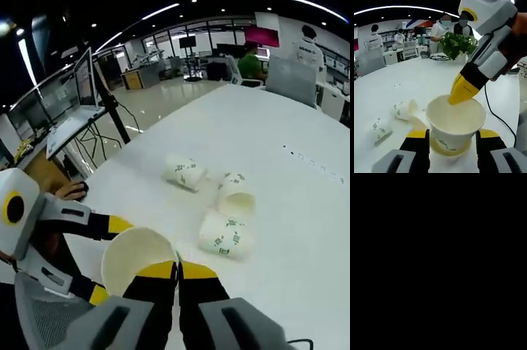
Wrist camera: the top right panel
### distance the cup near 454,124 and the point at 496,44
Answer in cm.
10.7 cm

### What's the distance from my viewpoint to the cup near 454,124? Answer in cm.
10.2 cm

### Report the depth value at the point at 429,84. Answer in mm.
494 mm

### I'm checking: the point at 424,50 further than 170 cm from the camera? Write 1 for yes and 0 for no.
1

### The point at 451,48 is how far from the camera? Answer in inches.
28.7 in

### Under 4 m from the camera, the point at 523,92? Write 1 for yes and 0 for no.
1

